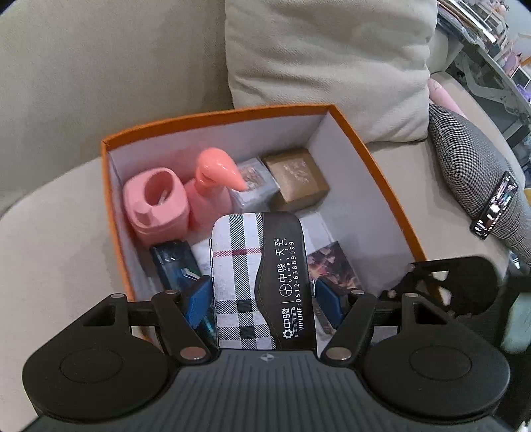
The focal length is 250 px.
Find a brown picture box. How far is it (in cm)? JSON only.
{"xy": [295, 171], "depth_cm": 25.0}
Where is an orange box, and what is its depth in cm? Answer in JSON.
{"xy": [360, 213], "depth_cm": 24.2}
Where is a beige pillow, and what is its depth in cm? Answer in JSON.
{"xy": [360, 56], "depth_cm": 25.5}
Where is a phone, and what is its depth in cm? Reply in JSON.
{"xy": [480, 228], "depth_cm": 34.5}
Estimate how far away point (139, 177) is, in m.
0.166
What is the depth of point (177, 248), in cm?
19.2
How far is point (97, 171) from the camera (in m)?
0.242
